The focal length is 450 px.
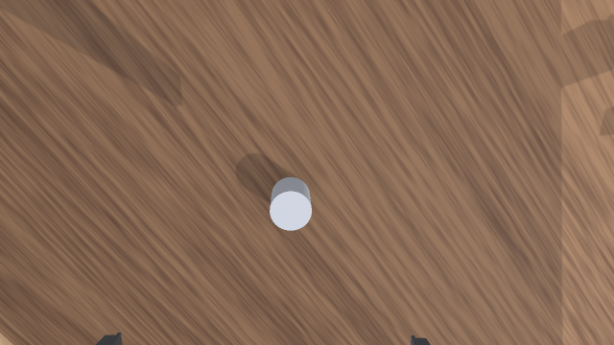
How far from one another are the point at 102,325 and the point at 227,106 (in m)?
0.13

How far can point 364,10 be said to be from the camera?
7.71 inches

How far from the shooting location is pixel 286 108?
0.21 metres

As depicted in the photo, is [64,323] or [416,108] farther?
[64,323]

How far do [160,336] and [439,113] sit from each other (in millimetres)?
181

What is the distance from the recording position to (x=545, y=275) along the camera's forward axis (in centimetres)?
23.5

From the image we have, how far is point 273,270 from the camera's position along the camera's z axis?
22.9 cm

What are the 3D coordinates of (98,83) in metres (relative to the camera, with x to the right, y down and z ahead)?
(-0.092, -0.039, 0.201)

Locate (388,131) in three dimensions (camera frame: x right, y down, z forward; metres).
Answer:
(0.038, -0.019, 0.211)

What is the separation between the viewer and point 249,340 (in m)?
0.24

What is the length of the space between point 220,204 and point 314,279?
6.1cm

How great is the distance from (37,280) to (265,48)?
0.16 metres

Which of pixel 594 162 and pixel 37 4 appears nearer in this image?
pixel 37 4

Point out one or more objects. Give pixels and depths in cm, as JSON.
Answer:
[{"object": "cap", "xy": [291, 204], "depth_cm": 19.7}]

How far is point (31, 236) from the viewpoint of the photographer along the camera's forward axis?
21.9 cm

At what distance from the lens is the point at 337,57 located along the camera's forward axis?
0.660ft

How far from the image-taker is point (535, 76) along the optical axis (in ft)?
0.68
